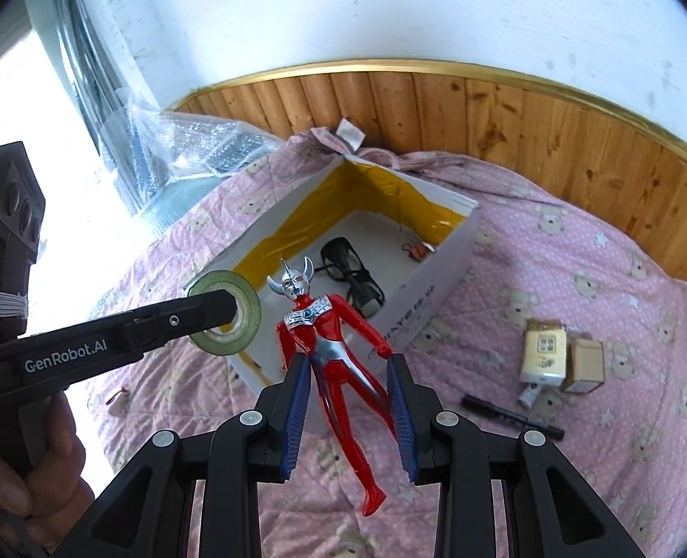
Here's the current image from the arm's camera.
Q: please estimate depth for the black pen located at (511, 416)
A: 26.1 cm
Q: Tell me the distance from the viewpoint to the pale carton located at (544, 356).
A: 26.8 cm
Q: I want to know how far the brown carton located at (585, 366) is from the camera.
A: 23.4 cm
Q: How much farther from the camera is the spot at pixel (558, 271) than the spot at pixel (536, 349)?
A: 6.5 cm
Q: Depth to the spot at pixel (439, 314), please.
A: 37.2 cm
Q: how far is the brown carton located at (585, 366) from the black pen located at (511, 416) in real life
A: 10.3 cm
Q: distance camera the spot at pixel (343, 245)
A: 44.2 cm
